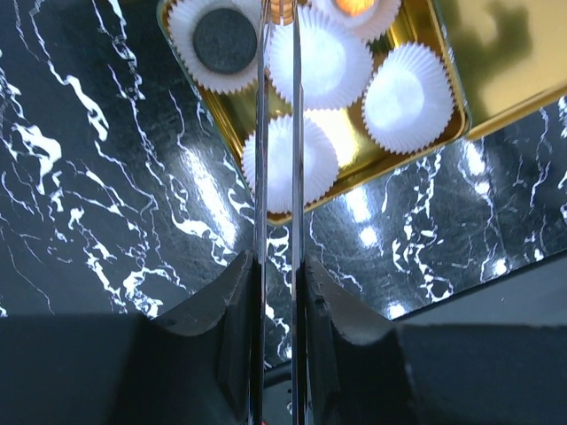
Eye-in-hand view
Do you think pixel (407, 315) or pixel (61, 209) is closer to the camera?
pixel (61, 209)
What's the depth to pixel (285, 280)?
0.338m
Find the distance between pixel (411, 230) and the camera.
0.332m
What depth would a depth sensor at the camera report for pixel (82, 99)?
0.275m
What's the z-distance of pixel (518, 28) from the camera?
0.280m
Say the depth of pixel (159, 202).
0.306m
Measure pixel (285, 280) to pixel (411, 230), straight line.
0.131m
